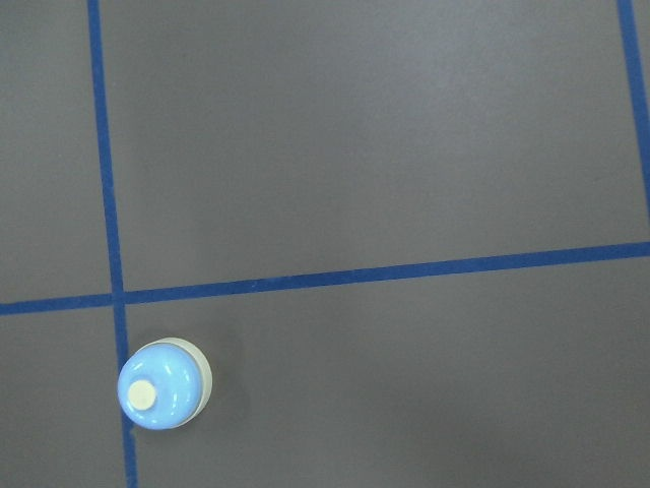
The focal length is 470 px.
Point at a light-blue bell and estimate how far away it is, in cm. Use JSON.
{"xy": [166, 378], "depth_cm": 32.2}
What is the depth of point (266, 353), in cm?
34.9
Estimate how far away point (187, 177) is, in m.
0.36
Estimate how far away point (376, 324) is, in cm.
34.0
